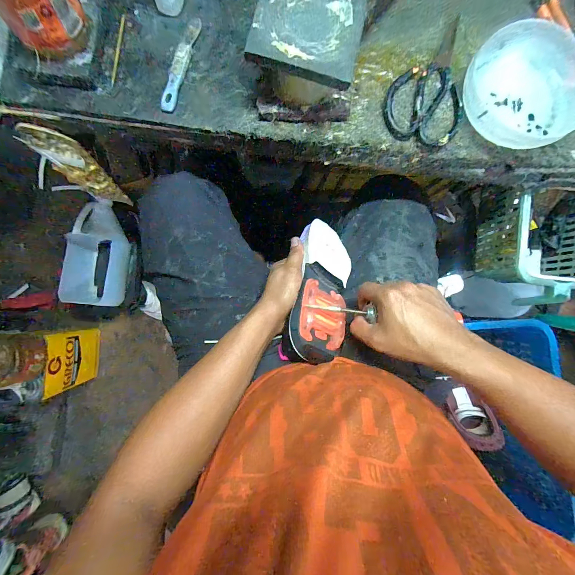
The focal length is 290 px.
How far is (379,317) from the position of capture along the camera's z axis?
0.335 metres

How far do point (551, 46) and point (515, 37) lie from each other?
4.9 cm

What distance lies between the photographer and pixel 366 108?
1.220ft

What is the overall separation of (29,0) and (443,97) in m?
0.475

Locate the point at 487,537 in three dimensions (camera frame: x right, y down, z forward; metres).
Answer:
(0.122, 0.151, 0.173)

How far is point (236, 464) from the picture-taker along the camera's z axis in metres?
0.243

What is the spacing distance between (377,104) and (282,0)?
0.156m

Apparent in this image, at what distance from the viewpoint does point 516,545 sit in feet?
0.550

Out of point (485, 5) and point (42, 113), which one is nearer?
point (42, 113)

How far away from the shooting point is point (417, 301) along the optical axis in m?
0.330

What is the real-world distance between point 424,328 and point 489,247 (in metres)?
0.351

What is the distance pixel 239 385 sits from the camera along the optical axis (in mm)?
348

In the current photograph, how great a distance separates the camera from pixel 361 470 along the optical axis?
231mm

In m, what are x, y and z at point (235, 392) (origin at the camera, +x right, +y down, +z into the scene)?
(-0.062, 0.127, 0.345)

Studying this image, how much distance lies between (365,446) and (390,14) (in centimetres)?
52.7

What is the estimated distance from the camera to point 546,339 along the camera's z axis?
2.198 feet

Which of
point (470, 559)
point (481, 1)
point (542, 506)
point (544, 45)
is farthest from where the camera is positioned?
point (481, 1)

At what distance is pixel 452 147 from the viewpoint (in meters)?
0.374

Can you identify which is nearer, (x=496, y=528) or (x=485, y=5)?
(x=496, y=528)

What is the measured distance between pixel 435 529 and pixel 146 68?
53.7 cm

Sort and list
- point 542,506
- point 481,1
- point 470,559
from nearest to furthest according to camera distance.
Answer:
point 470,559
point 542,506
point 481,1

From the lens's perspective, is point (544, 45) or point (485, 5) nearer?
point (544, 45)

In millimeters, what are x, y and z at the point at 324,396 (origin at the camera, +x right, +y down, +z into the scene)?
(39, 117, 305)
